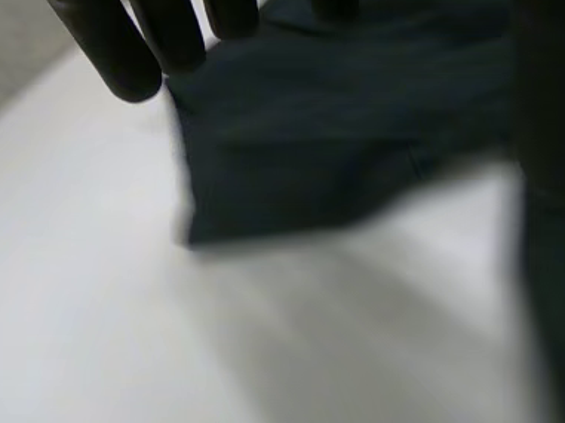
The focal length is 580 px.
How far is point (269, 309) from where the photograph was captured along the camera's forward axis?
364 millimetres

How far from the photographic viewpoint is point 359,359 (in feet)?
1.07

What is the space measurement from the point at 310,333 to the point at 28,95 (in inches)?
16.77

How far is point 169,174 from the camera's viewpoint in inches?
18.21

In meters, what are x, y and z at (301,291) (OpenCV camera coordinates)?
(0.012, 0.048, 0.361)

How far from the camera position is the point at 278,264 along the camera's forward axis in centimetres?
37.8

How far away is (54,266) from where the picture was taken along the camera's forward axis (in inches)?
17.83

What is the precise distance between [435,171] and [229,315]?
0.16 metres

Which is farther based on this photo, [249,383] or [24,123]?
[24,123]

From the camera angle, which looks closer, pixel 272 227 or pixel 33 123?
pixel 272 227

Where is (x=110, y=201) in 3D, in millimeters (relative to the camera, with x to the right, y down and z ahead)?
(-136, -9, 470)

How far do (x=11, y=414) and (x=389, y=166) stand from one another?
11.43 inches

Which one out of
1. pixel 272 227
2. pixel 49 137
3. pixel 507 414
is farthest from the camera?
pixel 49 137

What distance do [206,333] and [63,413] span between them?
0.10 m

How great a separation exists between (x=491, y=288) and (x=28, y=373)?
30.3 centimetres

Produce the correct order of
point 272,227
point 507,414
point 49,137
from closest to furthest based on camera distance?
point 507,414 < point 272,227 < point 49,137

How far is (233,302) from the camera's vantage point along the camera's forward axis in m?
0.38

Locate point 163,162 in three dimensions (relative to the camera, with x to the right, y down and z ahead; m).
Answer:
(-0.095, -0.040, 0.471)

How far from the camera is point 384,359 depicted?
0.32 meters

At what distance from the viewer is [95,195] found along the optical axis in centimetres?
48.0

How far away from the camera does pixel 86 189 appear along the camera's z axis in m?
0.49

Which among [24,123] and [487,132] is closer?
[487,132]

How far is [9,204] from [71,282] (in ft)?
0.43
